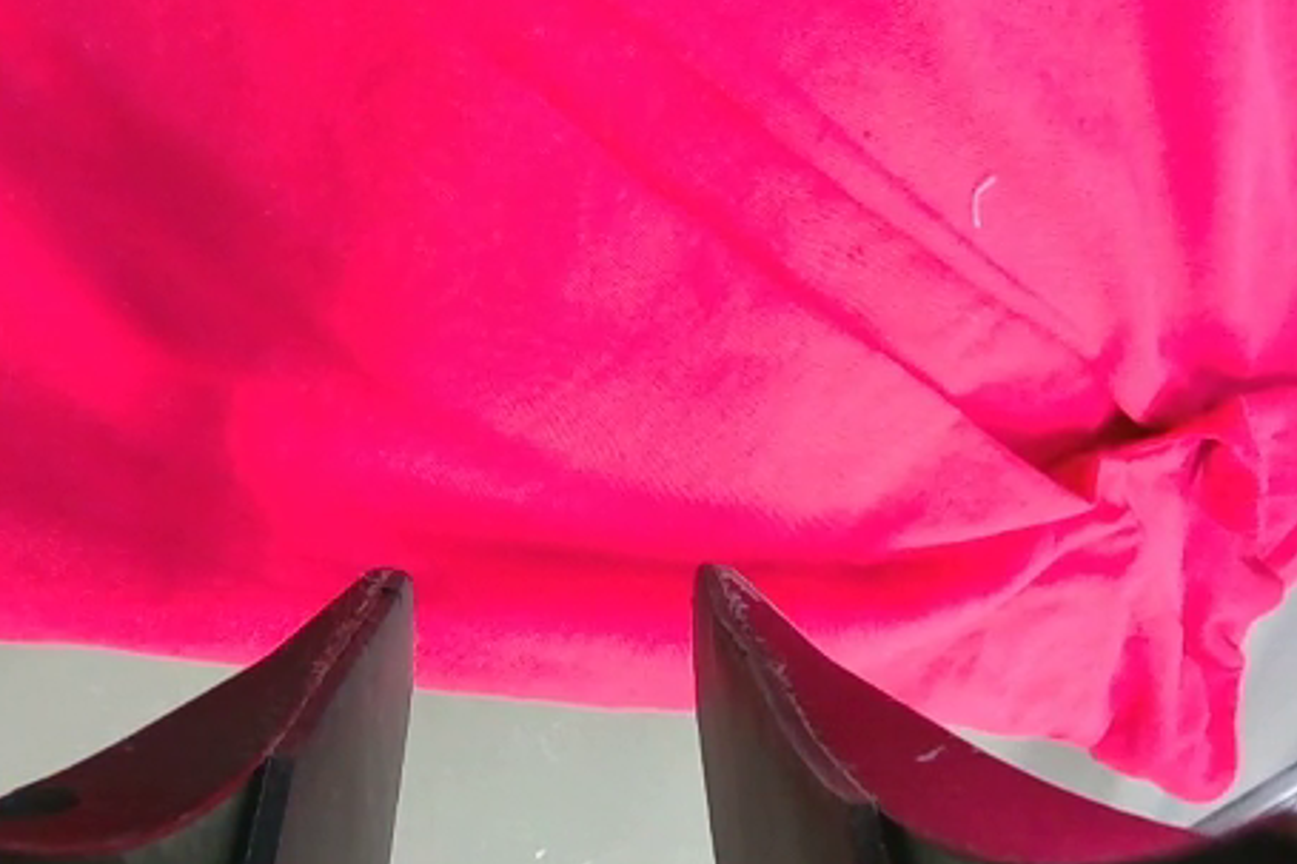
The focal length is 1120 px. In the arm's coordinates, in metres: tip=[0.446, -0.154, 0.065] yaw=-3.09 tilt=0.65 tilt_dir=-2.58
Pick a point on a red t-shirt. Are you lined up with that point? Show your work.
Red t-shirt: pixel (471, 195)
Where the gripper would land if it went straight down: (413, 460)
Error right in the picture ~ 0.012 m
Error up in the picture ~ 0.041 m
Picture right, in the arm's axes = (cos(yaw), sin(yaw)) = (cos(-3.09), sin(-3.09)) = (-0.999, -0.052)
Picture up, in the arm's axes = (-sin(yaw), cos(yaw)) = (0.052, -0.999)
Move = error right * picture right + error up * picture up = 0.012 * (-0.999, -0.052) + 0.041 * (0.052, -0.999) = (-0.010, -0.042) m
Goal = tip + move = (0.446, -0.154) + (-0.010, -0.042) = (0.436, -0.196) m
Distance to move = sqrt((-0.010)**2 + (-0.042)**2) = 0.043 m
Lined up (within 0.02 m)? 0.043 >= 0.02, so no
